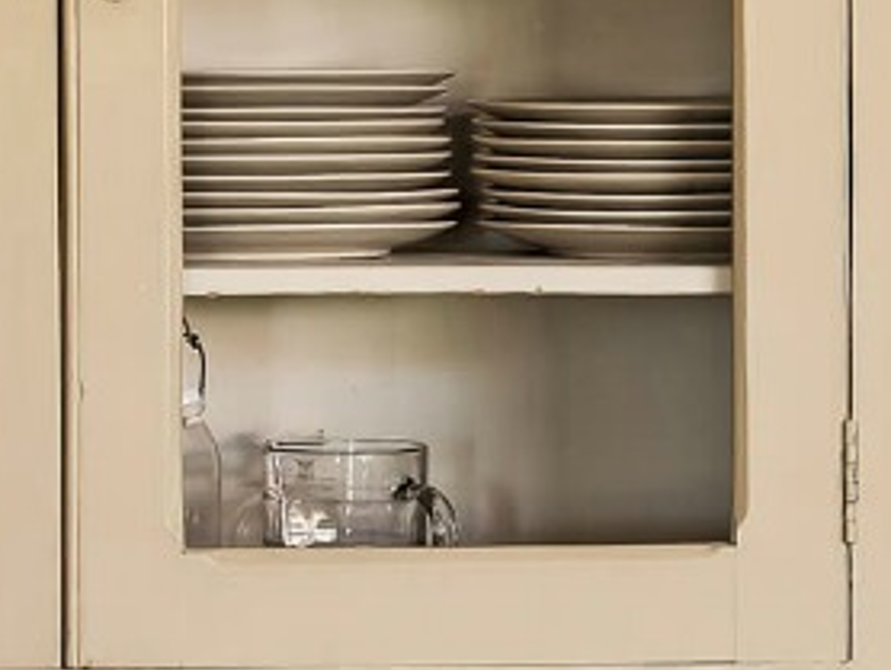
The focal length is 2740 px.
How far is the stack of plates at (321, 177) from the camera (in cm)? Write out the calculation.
Endpoints: (180, 162), (454, 162)
Physical size ≈ 18.1 cm
Apparent size = 454 - 180 = 274 px
Distance = focal length * physical size / apparent size = 2740 * 18.1 / 274 = 181.0 cm
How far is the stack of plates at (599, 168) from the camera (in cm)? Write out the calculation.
Endpoints: (469, 178), (733, 178)
Physical size ≈ 17.4 cm
Apparent size = 733 - 469 = 264 px
Distance = focal length * physical size / apparent size = 2740 * 17.4 / 264 = 180.6 cm
